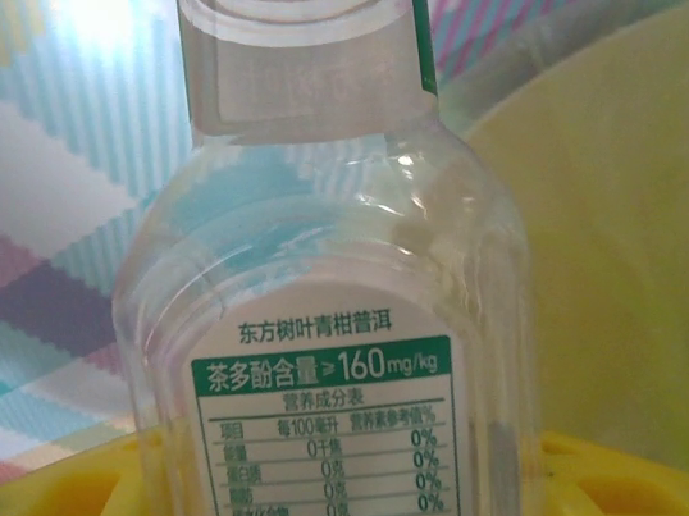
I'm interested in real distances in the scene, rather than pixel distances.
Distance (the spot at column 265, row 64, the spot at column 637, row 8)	0.16 metres
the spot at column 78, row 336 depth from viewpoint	0.38 metres
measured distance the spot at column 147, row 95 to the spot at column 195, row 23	0.04 metres
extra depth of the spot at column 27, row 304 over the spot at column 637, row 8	0.14 metres
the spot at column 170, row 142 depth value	0.25 metres
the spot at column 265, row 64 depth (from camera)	0.22 metres
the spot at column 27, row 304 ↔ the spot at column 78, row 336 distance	0.05 metres
